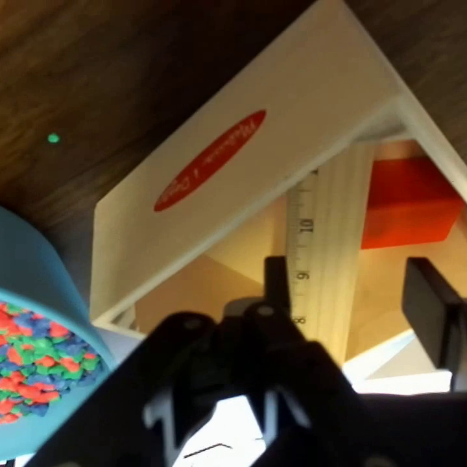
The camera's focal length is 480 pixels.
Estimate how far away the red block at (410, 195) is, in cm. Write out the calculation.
Physical size ≈ 4.3 cm
Edge pixels: (408, 156), (414, 245)
Apparent size = √((414 - 408)² + (245 - 156)²) = 89 px
Depth = focal length × physical size / apparent size = 480 × 4.3 / 89 = 23.2 cm
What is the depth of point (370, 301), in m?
0.262
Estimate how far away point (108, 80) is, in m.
0.171
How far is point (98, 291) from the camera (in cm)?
17.9
